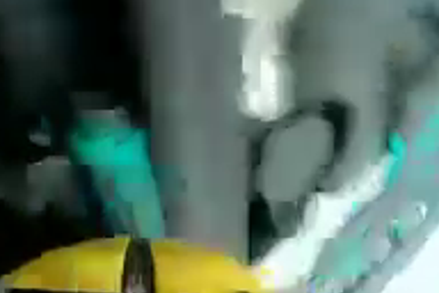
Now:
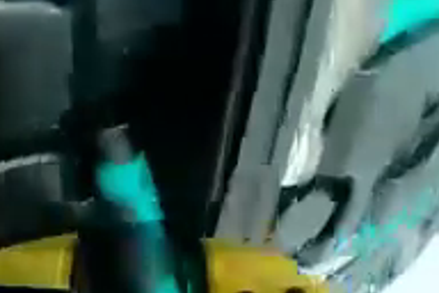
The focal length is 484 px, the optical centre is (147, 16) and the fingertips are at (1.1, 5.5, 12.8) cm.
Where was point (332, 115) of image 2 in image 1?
[300, 36]
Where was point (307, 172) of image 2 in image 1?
[285, 98]
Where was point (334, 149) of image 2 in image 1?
[313, 71]
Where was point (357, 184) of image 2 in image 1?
[354, 104]
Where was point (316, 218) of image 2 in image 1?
[317, 144]
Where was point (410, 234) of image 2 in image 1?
out of view
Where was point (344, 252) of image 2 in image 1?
[375, 173]
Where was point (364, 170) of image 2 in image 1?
[359, 88]
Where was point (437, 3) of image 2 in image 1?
out of view
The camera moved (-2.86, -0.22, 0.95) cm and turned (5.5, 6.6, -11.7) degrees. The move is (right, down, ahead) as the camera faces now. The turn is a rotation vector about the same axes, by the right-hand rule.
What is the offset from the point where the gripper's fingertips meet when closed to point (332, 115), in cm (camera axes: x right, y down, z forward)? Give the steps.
Match in image 1: (300, 36)
Lens distortion: noticeable, but triangulation still works here
Corrected for the turn = (300, 36) rotated by (-5.5, -6.6, 11.7) degrees = (231, 106)
Disparity in x = 231 - 332 = -101 px
Pixels from centre = 231 - 147 = 84 px
Depth = (focal length · move right - pixels from centre · move ahead) / disparity = (484 · (-2.86) - 84 · 0.95) / (-101) = (-1384.24 - 79.8) / (-101) = -1464.04 / (-101) = 14.5 cm
Right of the camera ≈ 6.0 cm
Down from the camera ≈ 3.2 cm
Offset = (right, down, depth) - fingertips = (6.0, 3.2, 14.5) - (1.1, 5.5, 12.8) = (4.9, -2.3, 1.7) cm
Between the fingers? no
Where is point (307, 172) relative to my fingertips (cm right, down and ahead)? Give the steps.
Match in image 1: (285, 98)
Lens distortion: noticeable, but triangulation still works here
Corrected for the turn = (285, 98) rotated by (-5.5, -6.6, 11.7) degrees = (205, 165)
Disparity in x = 205 - 307 = -102 px
Pixels from centre = 205 - 147 = 58 px
Depth = (focal length · move right - pixels from centre · move ahead) / disparity = (484 · (-2.86) - 58 · 0.95) / (-102) = (-1384.24 - 55.1) / (-102) = -1439.34 / (-102) = 14.1 cm
Right of the camera ≈ 5.1 cm
Down from the camera ≈ 4.9 cm
Offset = (right, down, depth) - fingertips = (5.1, 4.9, 14.1) - (1.1, 5.5, 12.8) = (4.0, -0.6, 1.3) cm
Between the fingers? maybe
